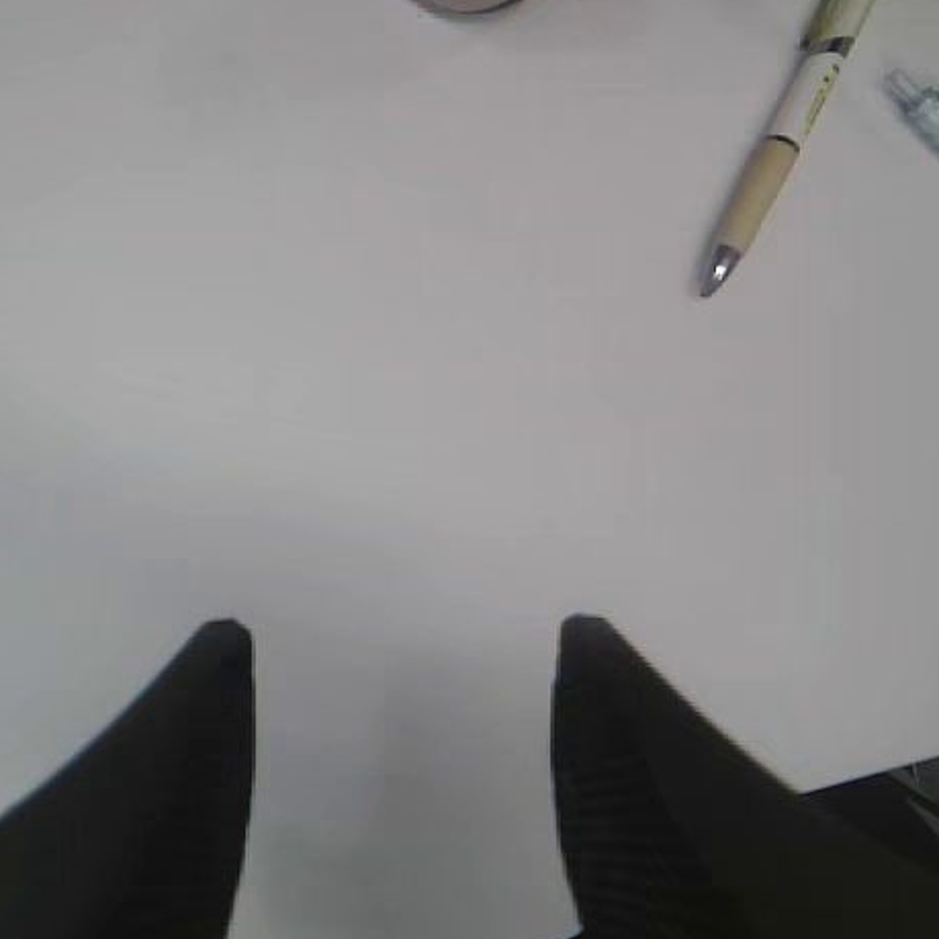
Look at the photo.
1. fingers to the cream pen at [788, 121] how far
272 millimetres
